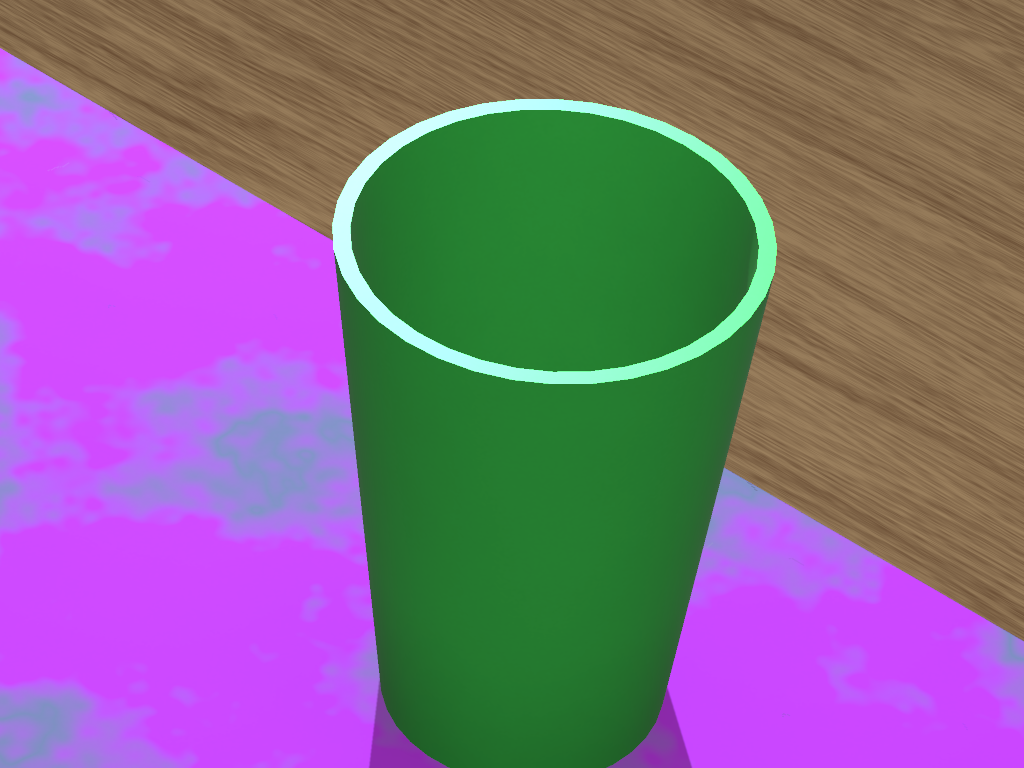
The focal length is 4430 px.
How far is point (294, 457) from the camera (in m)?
0.85
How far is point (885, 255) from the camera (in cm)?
212.5
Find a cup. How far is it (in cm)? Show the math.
Pixel: (539, 472)
Edges: (353, 433), (732, 433)
Apparent size = 732 - 353 = 379 px
Physical size: about 6.4 cm
Depth = focal length * physical size / apparent size = 4430 * 6.4 / 379 = 74.8 cm
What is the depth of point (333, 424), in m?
0.86
